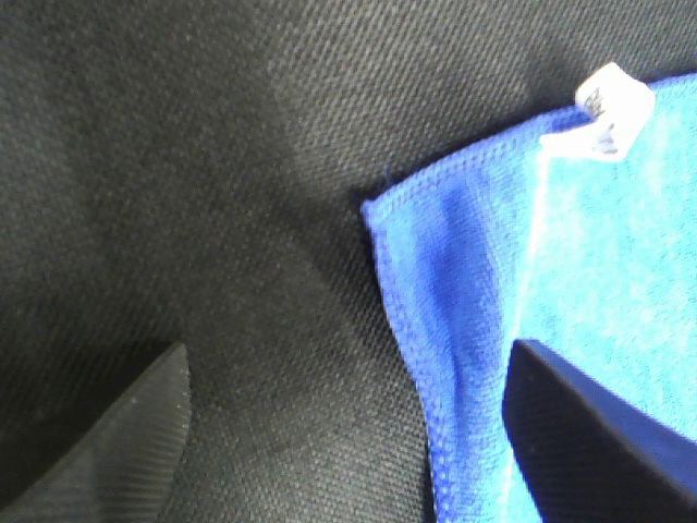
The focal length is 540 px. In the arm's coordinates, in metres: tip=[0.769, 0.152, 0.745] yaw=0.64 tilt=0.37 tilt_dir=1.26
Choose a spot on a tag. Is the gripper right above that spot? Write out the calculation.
Tag: at (607, 114)
Where the gripper would land: (327, 355)
Offset right in the picture ≈ 0.060 m
Offset up in the picture ≈ 0.060 m
Picture right, in the arm's axes = (cos(yaw), sin(yaw)) = (cos(0.64), sin(0.64)) = (0.802, 0.597)
Picture up, in the arm's axes = (-sin(yaw), cos(yaw)) = (-0.597, 0.802)
Move = offset right · picture right + offset up · picture up = 0.060 · (0.802, 0.597) + 0.060 · (-0.597, 0.802) = (0.012, 0.084) m
Goal = tip + move = (0.769, 0.152) + (0.012, 0.084) = (0.781, 0.236) m
Length of the move = √(0.012² + 0.084²) = 0.085 m
Lined up (within 0.02 m)? 0.085 ≥ 0.02, so no
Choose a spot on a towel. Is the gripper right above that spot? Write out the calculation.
Towel: at (566, 283)
Where the gripper would land: (327, 355)
Offset right in the picture ≈ 0.069 m
Offset up in the picture ≈ 0.016 m
Picture right, in the arm's axes = (cos(yaw), sin(yaw)) = (cos(0.64), sin(0.64)) = (0.802, 0.597)
Picture up, in the arm's axes = (-sin(yaw), cos(yaw)) = (-0.597, 0.802)
Move = offset right · picture right + offset up · picture up = 0.069 · (0.802, 0.597) + 0.016 · (-0.597, 0.802) = (0.046, 0.054) m
Goal = tip + move = (0.769, 0.152) + (0.046, 0.054) = (0.815, 0.206) m
Length of the move = √(0.046² + 0.054²) = 0.071 m
Lined up (within 0.02 m)? 0.071 ≥ 0.02, so no
